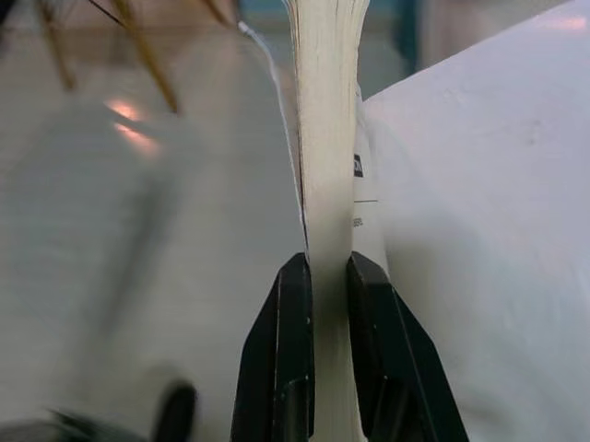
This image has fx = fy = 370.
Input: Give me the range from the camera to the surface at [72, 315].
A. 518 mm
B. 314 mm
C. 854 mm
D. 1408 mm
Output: C
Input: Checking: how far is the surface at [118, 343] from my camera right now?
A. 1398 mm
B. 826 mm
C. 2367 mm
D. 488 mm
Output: B
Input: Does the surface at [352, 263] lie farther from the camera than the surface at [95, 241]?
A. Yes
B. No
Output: B
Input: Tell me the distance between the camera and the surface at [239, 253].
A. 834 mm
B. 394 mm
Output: A
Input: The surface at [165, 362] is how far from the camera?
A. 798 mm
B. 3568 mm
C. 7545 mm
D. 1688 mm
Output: A
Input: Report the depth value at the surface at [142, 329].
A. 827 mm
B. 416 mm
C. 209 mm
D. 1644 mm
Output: A
